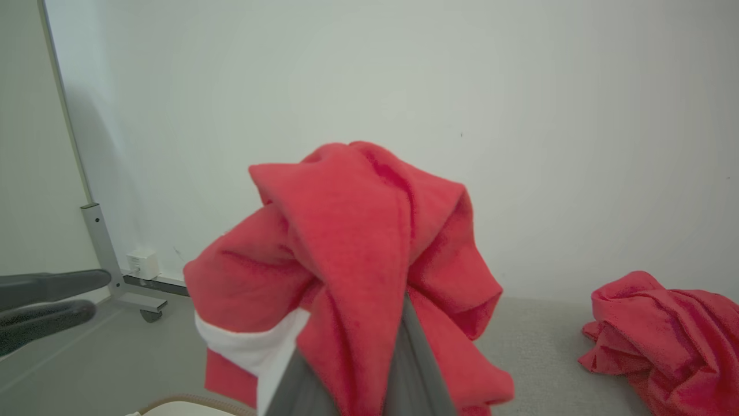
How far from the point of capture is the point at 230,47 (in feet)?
2.240

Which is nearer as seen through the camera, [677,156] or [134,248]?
[677,156]

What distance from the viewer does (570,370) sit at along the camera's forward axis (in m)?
0.326

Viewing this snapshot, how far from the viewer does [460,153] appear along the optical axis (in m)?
0.642

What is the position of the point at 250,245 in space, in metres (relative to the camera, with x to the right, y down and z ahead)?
(-0.039, 0.005, 0.093)

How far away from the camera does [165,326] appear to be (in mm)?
879

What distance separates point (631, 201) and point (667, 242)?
13.3 cm

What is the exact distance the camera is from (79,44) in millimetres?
776

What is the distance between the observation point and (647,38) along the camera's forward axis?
484 millimetres

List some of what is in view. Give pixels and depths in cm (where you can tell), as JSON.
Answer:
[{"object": "jersey", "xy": [346, 248]}, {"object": "wheel", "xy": [152, 316], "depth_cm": 88.1}, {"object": "seat", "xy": [542, 334], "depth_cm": 38.5}]

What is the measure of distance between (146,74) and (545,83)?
3.306 ft

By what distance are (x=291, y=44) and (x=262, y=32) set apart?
0.250ft

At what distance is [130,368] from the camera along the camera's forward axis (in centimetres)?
72.6

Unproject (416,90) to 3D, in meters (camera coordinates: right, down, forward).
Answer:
(0.107, -0.308, 0.619)

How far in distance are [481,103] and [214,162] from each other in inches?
28.28

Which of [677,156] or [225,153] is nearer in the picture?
[677,156]

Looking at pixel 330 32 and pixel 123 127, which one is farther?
pixel 123 127

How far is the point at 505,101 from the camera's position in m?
0.584
